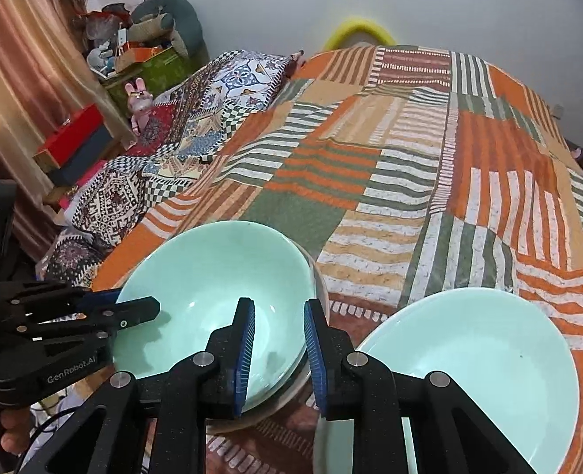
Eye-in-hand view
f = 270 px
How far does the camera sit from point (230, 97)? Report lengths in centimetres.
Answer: about 60.9 cm
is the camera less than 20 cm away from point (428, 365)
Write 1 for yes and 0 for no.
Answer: 1
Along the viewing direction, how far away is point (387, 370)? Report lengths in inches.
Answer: about 2.8 in
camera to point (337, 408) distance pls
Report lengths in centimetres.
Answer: about 6.5 cm
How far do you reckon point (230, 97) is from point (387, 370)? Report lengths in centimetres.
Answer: about 68.7 cm
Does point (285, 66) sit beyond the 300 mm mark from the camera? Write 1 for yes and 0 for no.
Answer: 1
